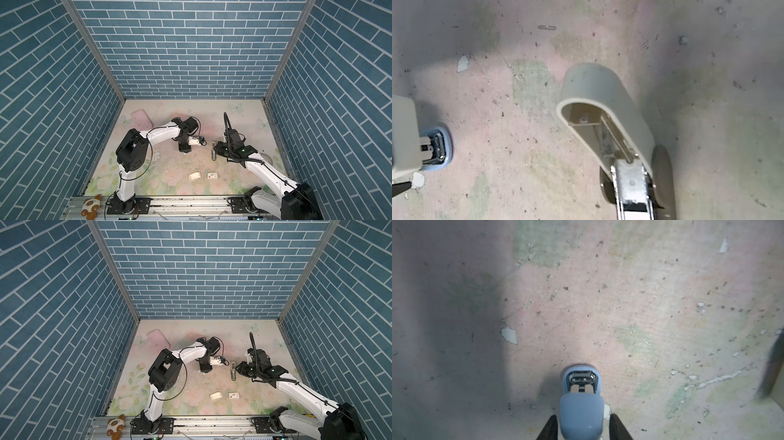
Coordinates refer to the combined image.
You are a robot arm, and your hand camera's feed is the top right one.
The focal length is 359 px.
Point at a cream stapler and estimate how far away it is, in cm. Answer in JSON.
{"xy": [610, 111], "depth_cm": 12.6}
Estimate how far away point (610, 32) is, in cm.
19.2
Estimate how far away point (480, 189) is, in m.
0.243
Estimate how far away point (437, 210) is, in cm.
26.6
